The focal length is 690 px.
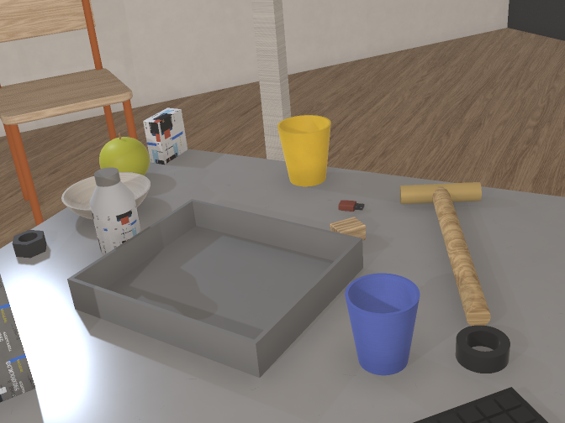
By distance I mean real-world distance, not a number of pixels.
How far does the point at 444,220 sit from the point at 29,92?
2.01 metres

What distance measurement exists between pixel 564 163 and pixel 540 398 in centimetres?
228.2

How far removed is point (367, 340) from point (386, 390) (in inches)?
1.99

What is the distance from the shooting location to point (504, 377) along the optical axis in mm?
649

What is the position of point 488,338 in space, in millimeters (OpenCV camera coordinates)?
(204, 126, 684)

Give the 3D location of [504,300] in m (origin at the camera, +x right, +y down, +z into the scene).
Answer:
(0.243, 0.098, 0.756)

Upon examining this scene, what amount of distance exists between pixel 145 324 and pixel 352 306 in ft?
0.79

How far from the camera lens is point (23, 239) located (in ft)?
3.11

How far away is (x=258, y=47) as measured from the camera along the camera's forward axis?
8.378ft

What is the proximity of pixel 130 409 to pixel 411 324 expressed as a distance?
0.27 metres

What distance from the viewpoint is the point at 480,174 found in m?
2.66

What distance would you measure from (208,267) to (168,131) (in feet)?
1.26

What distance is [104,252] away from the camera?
0.89 m

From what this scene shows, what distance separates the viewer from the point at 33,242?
3.027 ft

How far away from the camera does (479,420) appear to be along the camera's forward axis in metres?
0.58

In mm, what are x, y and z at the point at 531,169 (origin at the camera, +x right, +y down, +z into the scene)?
(966, -164, 2675)

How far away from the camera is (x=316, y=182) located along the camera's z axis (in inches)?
41.60

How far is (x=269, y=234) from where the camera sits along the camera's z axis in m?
0.90
